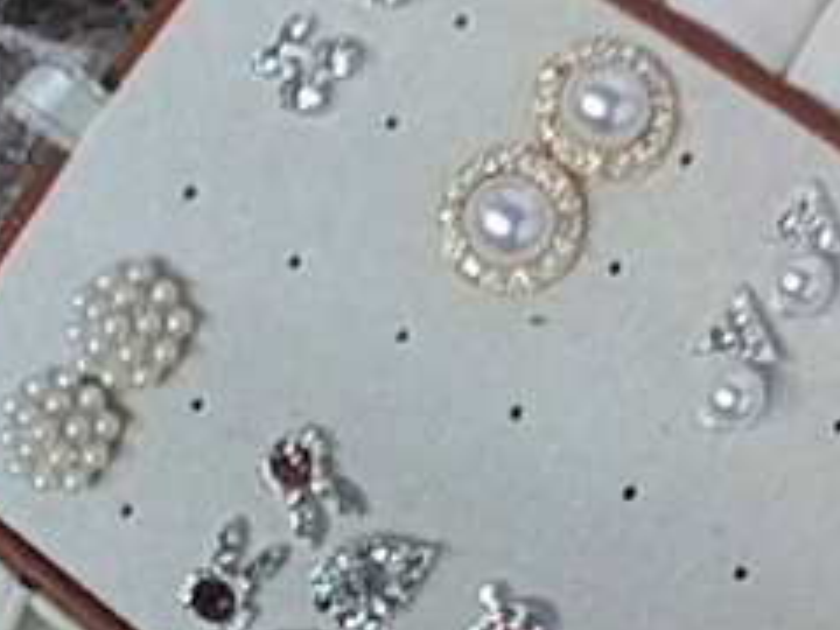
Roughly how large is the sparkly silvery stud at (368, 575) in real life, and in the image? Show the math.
True size ≈ 1.1 cm
Edges: (337, 621), (394, 537)
Size in the image = √((394 - 337)² + (621 - 537)²) = 102 px
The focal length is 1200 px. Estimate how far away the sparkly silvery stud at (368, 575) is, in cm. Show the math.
Distance = focal length · true size / size in the image = 1200 · 1.1 / 102 = 12.9 cm
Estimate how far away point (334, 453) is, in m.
0.127
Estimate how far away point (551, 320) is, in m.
0.123
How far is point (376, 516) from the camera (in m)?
0.126
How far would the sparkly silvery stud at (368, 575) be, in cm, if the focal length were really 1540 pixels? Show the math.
Distance = focal length · true size / size in the image = 1540 · 1.1 / 102 = 16.6 cm
